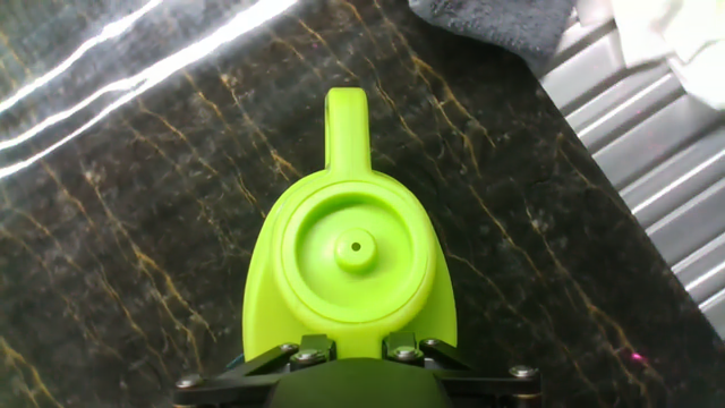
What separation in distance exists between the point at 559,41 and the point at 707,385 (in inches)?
12.57

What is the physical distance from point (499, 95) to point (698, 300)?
243 millimetres

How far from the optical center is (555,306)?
0.439 meters

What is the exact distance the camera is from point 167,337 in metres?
0.451

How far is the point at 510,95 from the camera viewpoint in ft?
1.438

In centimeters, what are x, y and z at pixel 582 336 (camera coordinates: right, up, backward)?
(18.5, -11.6, -43.8)

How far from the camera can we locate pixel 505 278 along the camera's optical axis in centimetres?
44.0

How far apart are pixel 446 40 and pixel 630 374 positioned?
12.79 inches

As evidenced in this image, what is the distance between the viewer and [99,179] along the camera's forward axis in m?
0.452

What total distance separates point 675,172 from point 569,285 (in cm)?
13.1

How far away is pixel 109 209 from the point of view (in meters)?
0.452

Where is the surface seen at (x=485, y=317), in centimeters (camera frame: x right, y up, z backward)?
(10.3, -10.2, -44.1)

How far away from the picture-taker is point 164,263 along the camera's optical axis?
1.477 ft

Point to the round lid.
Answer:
(356,249)

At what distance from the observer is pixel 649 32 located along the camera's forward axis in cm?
42.3
